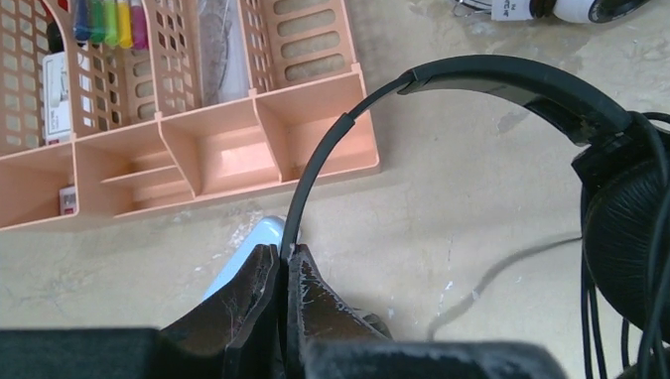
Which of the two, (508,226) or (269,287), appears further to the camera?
(508,226)

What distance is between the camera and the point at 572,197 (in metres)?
0.364

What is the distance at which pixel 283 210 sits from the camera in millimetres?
398

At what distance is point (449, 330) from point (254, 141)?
23.4cm

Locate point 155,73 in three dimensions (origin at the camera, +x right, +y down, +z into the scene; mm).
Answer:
(-147, -94, 336)

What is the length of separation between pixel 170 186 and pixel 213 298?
13.38 inches

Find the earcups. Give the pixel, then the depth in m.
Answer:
[620,232], 0.142 m

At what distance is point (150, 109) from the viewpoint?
1.409ft

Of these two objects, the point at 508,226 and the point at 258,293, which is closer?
the point at 258,293

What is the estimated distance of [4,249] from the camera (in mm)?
437

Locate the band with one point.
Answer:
[318,169]

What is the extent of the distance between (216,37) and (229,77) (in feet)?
0.162

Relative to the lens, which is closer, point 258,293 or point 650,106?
point 258,293

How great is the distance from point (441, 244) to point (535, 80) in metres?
0.253

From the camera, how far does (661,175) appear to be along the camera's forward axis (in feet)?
0.435

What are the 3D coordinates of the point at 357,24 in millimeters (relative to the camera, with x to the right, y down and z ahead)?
(21, -159, 409)

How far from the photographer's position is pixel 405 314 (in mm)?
372

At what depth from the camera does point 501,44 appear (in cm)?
38.7

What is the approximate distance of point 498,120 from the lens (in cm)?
38.0
